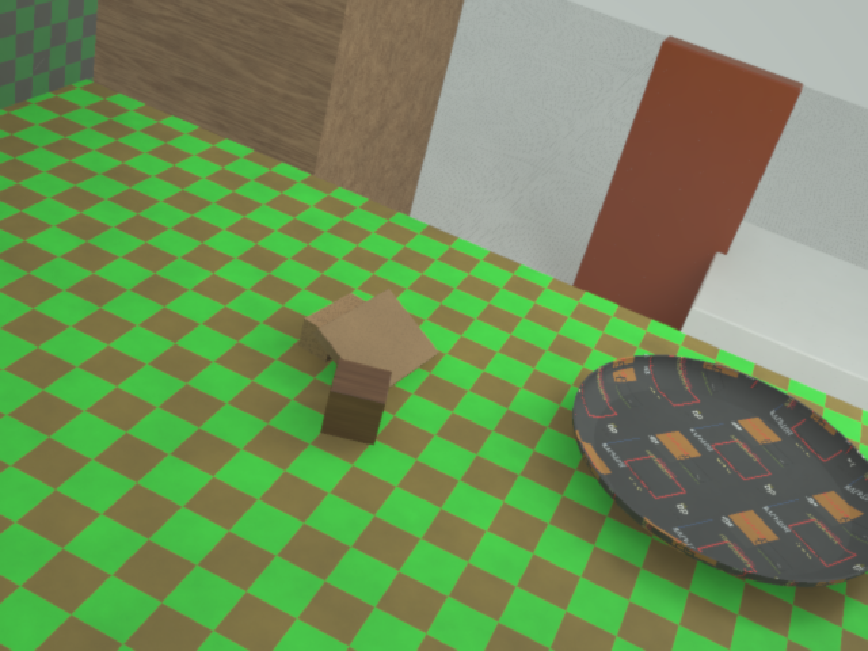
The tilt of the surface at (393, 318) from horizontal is 27°.
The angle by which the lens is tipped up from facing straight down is 58°.
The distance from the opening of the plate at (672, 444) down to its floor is 0.02 m.
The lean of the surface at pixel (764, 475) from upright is 90°.
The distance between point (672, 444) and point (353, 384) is 0.29 m.
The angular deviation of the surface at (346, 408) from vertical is 0°.
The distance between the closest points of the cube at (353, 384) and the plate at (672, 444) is 0.15 m.
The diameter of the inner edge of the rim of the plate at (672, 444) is 0.27 m.
